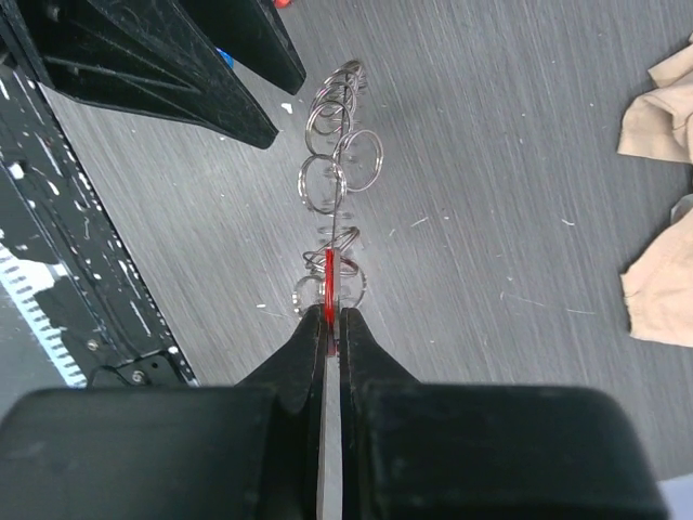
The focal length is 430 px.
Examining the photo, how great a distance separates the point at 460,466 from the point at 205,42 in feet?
0.46

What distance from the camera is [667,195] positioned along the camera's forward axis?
0.38m

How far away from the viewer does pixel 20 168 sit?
37.7cm

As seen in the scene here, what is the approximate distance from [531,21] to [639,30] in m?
0.09

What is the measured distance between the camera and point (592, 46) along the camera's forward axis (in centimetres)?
34.7

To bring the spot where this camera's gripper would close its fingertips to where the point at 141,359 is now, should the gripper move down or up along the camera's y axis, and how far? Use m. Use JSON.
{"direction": "down", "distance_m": 0.078}

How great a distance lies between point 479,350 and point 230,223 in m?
0.27

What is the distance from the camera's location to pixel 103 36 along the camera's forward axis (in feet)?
0.45

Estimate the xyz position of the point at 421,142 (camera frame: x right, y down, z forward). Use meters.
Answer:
(0.071, -0.107, 0.370)

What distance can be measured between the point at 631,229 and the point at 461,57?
223mm

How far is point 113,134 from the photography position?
0.37m

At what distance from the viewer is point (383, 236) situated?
15.55 inches

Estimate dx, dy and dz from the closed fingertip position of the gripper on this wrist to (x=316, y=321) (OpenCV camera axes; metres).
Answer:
(-0.005, -0.001, -0.023)

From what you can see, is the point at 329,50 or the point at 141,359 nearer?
the point at 329,50

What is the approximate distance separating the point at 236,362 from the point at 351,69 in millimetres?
297

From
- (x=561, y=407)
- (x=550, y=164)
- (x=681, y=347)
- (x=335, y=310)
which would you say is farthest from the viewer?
(x=681, y=347)

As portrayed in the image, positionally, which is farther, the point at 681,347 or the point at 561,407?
the point at 681,347

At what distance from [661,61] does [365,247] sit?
0.29 m

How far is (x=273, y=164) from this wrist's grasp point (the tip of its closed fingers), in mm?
257

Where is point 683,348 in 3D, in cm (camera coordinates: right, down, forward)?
(34.8, 8.4, 42.6)

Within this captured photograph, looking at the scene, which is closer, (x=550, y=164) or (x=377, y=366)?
(x=377, y=366)

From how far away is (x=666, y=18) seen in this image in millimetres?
341

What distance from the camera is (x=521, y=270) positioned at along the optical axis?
15.90 inches

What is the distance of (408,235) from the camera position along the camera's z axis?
1.296 feet

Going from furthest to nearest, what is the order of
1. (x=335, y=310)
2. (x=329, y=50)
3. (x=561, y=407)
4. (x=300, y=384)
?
(x=329, y=50)
(x=335, y=310)
(x=300, y=384)
(x=561, y=407)

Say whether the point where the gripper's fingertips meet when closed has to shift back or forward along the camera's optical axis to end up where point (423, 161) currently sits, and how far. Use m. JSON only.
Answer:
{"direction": "forward", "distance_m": 0.226}

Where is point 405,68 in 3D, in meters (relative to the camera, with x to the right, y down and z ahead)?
(0.054, -0.163, 0.353)
